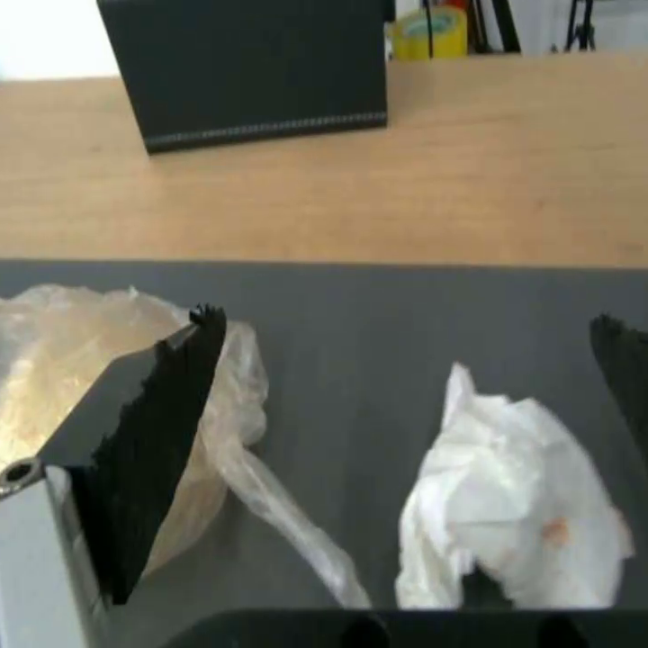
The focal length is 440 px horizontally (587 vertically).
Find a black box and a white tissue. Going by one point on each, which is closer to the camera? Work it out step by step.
Black box: at (215, 70), depth: about 32.4 cm
White tissue: at (509, 500), depth: about 13.2 cm
Compare the depths: 13.2 < 32.4
Answer: white tissue
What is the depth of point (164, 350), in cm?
9.9
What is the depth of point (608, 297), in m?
0.23
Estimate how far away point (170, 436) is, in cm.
9.5
